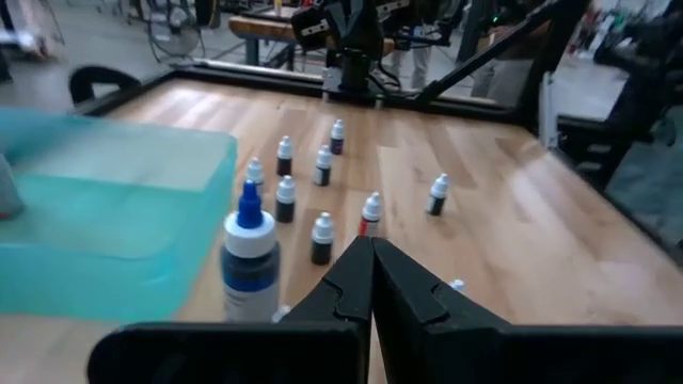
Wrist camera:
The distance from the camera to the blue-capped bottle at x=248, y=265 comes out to 0.184m.
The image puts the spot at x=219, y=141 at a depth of 0.349m.
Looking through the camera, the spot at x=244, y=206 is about 0.179m away.
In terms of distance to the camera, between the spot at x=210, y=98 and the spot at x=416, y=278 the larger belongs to the spot at x=210, y=98.
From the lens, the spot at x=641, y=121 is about 0.739m away.
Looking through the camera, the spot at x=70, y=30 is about 3.556m away.
